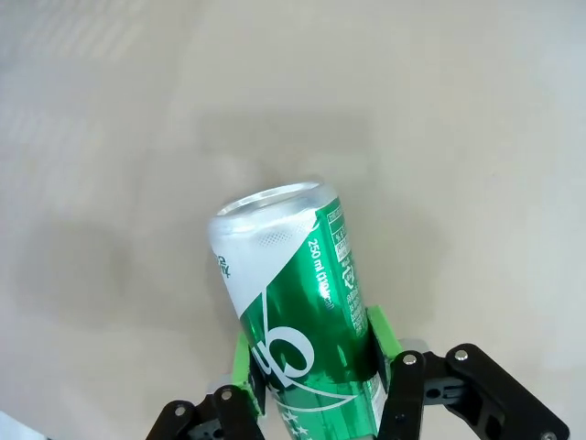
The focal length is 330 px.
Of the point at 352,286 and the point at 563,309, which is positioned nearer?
the point at 352,286

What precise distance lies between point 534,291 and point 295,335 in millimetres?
168

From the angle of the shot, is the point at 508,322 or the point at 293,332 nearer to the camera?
the point at 293,332

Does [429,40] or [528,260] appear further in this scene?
[528,260]

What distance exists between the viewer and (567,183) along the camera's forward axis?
152 millimetres

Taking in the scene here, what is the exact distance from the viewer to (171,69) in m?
0.122

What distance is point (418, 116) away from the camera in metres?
0.140

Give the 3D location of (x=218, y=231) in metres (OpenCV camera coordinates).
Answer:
(-0.026, -0.002, 0.105)

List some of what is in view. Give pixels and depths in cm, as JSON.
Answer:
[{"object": "green can", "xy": [298, 293], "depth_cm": 10.1}]

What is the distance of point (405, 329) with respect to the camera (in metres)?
0.169

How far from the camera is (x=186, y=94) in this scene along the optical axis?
12.7 cm

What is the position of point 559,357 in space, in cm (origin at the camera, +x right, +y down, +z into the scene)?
(21.5, 9.9, 20.0)

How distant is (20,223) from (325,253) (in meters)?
0.166

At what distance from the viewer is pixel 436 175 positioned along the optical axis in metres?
0.148

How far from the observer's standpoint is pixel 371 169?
144 mm

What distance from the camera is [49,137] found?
12.5 cm

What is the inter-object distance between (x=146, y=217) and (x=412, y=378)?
5.02 inches

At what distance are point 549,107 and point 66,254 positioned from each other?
0.907ft
